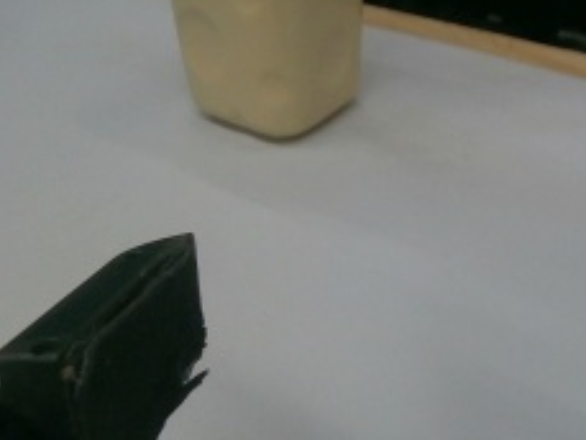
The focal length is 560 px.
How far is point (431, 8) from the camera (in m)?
1.775
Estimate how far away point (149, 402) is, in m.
0.076
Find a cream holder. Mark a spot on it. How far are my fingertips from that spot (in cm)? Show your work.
Where the fingertips would meet: pixel (421, 267), depth ≈ 11.2 cm
Cream holder: pixel (264, 26), depth ≈ 26.5 cm
Forward = object depth − fingertip depth = 26.5 − 11.2 = 15.3 cm
Right of the fingertips ≈ -6.3 cm
Down from the fingertips ≈ -10.6 cm
Distance = √(forward² + right² + down²) = √(15.3² + (-6.3)² + (-10.6)²) = 19.7 cm
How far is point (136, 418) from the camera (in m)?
0.073
